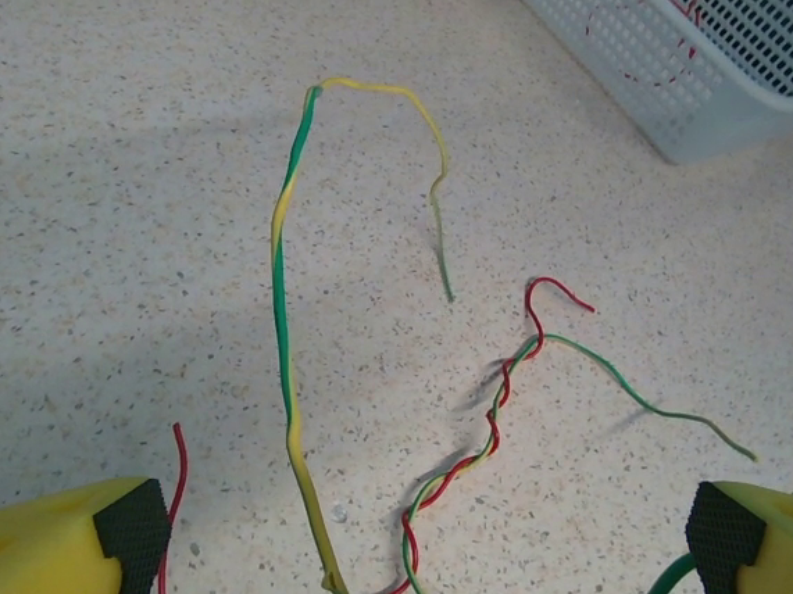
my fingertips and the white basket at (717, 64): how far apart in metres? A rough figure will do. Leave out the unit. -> 0.43
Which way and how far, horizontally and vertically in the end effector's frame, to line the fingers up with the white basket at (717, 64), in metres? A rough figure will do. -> 0.21 to the right and 0.06 up
